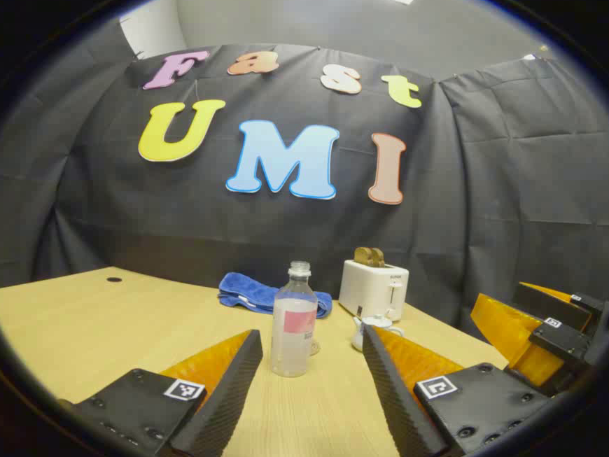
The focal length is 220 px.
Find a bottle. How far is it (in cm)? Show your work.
Pixel: (295, 309)
Endpoints: (273, 317), (314, 321)
Span in pixels = √((314 − 273)² + (321 − 317)²) = 41 px
Real span ≈ 5.8 cm
Distance from the camera = focal length × real span ÷ span in pixels = 220 × 5.8 ÷ 41 = 31.1 cm
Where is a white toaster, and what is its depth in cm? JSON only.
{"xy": [372, 285], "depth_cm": 56.9}
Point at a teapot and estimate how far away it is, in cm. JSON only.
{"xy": [379, 320], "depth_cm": 42.2}
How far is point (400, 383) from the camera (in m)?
0.071
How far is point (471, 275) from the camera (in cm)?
68.5
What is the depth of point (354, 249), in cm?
76.9
